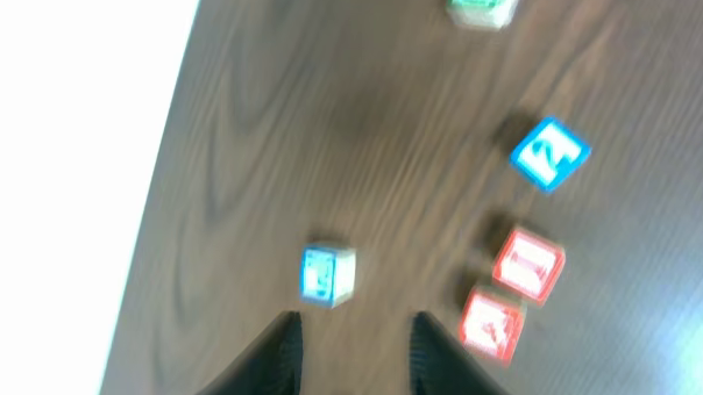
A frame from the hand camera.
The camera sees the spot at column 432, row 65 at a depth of 26.4cm.
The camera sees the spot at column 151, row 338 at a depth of 41.1cm.
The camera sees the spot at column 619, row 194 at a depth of 21.5cm.
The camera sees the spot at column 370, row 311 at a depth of 28.8cm.
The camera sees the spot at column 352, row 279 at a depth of 29.2cm.
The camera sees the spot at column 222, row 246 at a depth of 35.9cm.
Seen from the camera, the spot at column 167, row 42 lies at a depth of 38.5cm.
